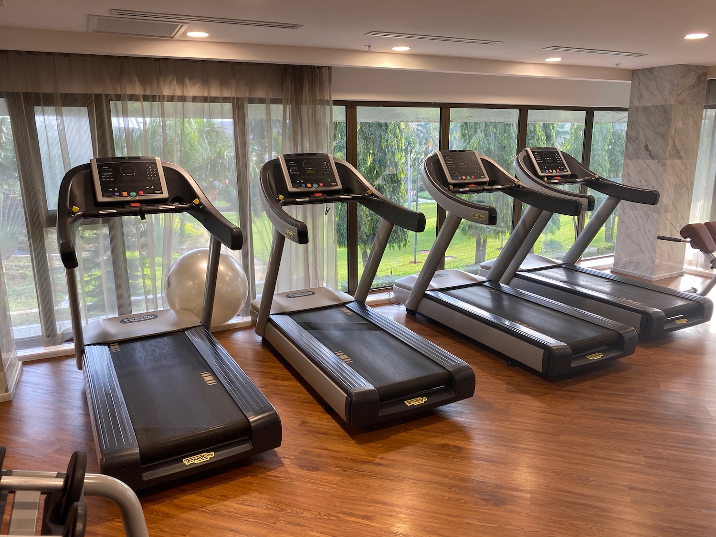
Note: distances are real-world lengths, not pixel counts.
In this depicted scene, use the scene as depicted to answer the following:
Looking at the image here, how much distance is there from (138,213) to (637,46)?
403 cm

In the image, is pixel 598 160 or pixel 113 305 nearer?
pixel 113 305

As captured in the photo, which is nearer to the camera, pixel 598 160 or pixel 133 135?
pixel 133 135

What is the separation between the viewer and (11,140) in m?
3.79

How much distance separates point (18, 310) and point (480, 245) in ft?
15.4

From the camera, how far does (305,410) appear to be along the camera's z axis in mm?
3301

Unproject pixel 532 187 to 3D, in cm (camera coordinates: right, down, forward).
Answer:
(155, -72, 474)

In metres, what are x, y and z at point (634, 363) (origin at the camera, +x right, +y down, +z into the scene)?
(2.05, 0.71, 3.95)

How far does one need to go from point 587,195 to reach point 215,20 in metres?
3.08

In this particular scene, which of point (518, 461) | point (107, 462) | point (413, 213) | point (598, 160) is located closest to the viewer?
point (107, 462)

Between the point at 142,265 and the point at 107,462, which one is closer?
the point at 107,462

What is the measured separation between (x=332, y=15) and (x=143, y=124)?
6.16 ft

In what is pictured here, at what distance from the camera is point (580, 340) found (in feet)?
12.1

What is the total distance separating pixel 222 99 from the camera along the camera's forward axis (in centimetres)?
438

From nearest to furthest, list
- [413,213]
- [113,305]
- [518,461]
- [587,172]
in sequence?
[518,461] < [413,213] < [113,305] < [587,172]

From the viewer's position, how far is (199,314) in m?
4.26

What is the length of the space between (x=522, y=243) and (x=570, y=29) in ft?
6.19

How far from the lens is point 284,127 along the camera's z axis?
4.60 metres

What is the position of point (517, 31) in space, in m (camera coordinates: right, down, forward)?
(1.09, -1.61, 3.62)

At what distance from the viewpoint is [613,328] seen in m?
3.86

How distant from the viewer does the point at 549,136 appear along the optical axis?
6438 millimetres

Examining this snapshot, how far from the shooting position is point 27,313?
161 inches

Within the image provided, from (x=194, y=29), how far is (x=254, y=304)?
209cm
